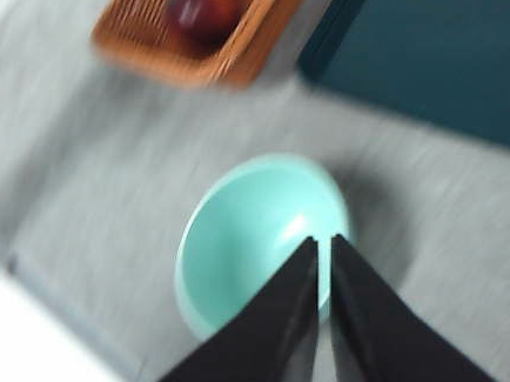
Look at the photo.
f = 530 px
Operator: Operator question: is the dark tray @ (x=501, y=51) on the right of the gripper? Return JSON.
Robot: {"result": true}
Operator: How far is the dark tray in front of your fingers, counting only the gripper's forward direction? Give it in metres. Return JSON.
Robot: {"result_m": 0.271}
